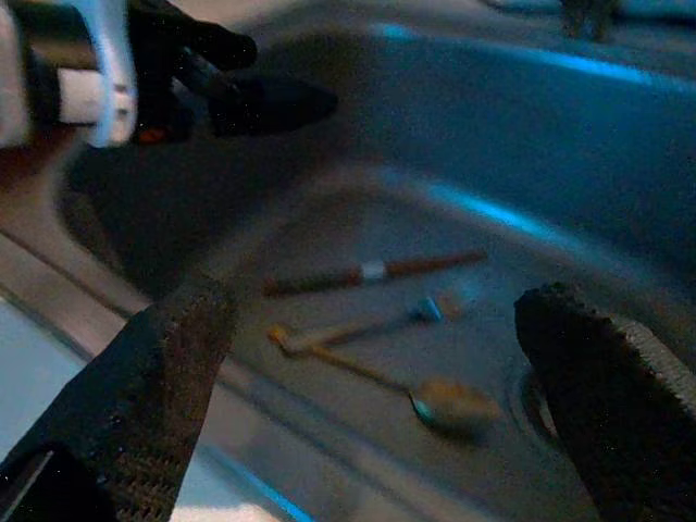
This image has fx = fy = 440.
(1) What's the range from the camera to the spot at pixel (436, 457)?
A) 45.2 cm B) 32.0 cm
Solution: B
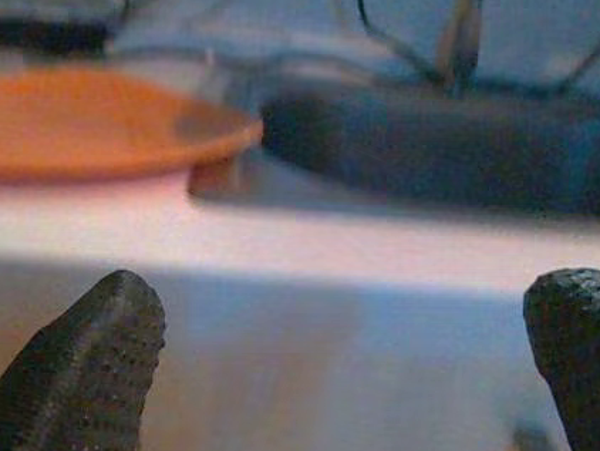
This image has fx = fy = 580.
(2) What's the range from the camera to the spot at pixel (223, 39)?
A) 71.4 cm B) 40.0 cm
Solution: A
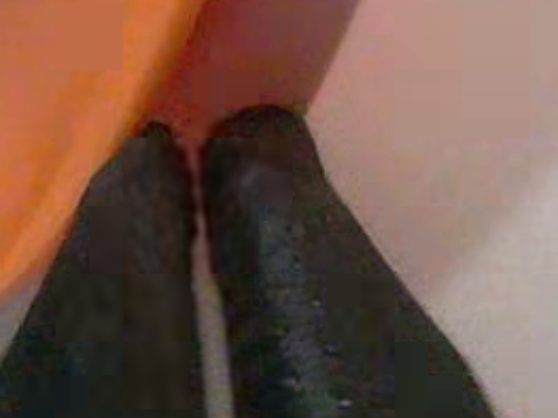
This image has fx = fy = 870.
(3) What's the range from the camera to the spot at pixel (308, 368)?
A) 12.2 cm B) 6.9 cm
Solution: B
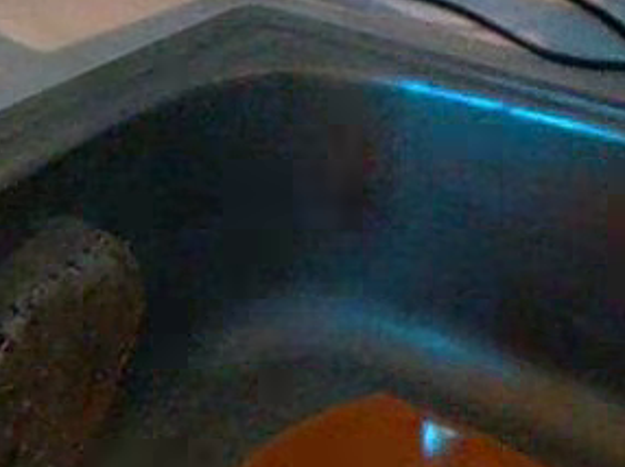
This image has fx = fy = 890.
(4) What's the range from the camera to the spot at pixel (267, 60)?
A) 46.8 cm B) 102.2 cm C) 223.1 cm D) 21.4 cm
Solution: A
